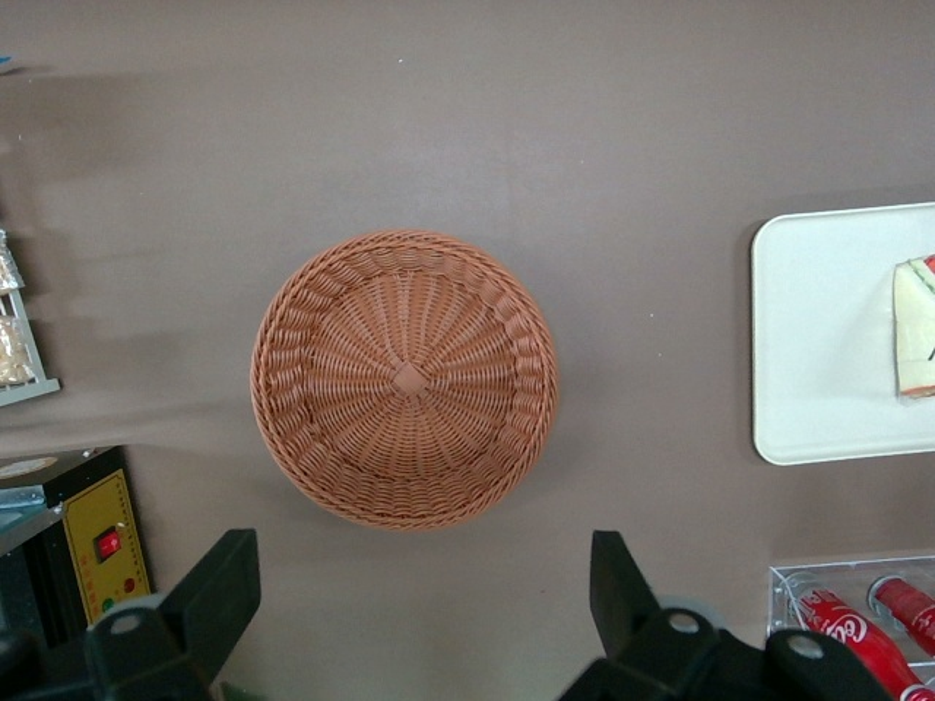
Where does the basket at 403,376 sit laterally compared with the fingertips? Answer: 5.5 centimetres left
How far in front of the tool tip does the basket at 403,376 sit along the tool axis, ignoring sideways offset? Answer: approximately 41.8 centimetres
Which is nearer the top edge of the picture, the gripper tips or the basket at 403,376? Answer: the basket at 403,376
